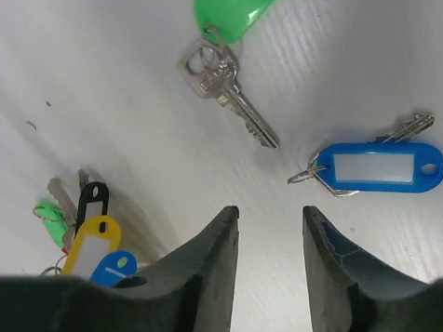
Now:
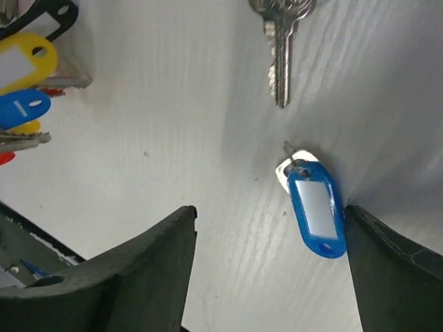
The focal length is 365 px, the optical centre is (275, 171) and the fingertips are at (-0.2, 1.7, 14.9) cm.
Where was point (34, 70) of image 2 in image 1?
[109, 243]
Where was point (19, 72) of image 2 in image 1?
[101, 251]
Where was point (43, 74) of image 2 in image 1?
[116, 242]
